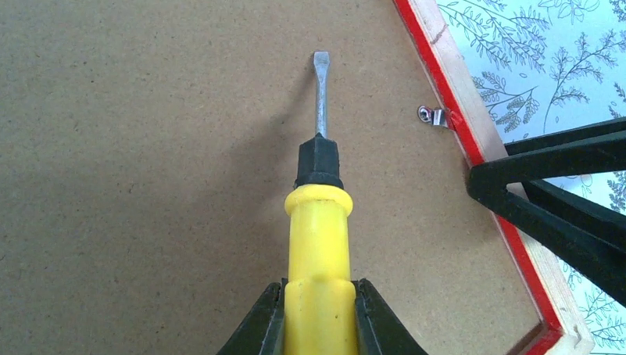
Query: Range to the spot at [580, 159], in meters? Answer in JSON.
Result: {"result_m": 0.114}
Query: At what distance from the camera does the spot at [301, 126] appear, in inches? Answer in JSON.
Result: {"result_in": 5.1}
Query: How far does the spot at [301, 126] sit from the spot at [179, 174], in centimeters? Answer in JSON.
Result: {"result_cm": 4.7}
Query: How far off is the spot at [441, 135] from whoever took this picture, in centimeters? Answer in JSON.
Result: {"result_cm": 15.2}
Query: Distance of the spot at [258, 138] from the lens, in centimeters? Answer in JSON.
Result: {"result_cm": 12.3}
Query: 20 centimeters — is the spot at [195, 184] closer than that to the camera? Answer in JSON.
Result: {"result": true}
